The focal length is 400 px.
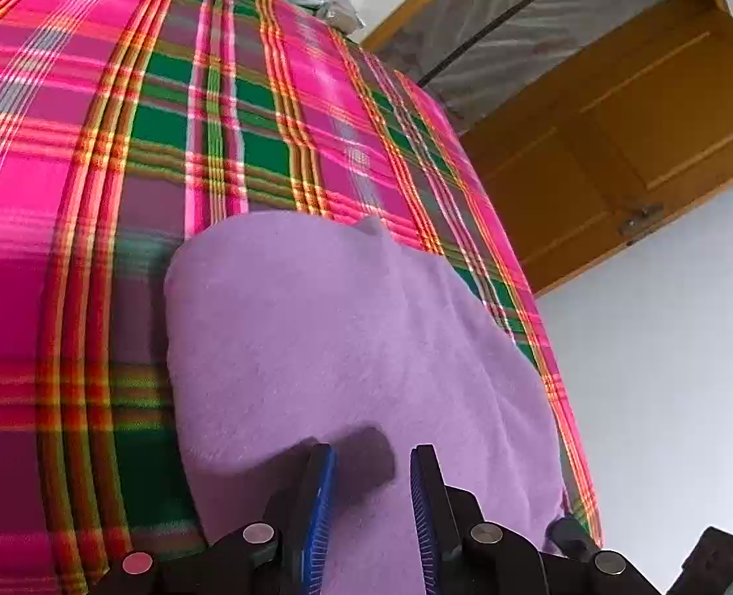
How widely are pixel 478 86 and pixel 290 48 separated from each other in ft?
5.560

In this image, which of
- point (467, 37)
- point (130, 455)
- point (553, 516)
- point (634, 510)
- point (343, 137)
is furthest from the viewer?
point (467, 37)

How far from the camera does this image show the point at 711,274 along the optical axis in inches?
40.76

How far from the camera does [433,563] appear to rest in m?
0.071

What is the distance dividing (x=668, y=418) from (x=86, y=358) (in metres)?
1.540

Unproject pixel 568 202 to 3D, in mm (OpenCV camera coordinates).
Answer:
(755, -381, 1368)

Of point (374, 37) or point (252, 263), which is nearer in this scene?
point (252, 263)

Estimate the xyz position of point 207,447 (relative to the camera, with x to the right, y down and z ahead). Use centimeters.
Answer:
(-4.9, 4.4, 11.0)

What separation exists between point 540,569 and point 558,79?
2.087m

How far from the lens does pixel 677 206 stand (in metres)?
1.010

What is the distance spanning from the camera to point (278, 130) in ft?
0.950

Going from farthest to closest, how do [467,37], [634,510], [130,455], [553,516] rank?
[467,37], [634,510], [553,516], [130,455]

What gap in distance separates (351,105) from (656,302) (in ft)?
4.416

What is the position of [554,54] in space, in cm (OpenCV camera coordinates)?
(89.9, -123.9, 157.8)

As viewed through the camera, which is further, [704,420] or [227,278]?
[704,420]

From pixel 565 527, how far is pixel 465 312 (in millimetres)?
153

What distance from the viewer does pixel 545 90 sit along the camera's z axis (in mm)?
1631

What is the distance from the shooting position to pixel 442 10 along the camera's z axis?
1.401 m

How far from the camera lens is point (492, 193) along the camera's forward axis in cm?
169.6

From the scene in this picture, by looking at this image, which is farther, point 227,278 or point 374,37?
point 374,37

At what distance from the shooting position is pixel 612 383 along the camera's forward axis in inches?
50.54

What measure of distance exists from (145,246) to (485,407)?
0.189m

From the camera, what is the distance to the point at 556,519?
208 mm
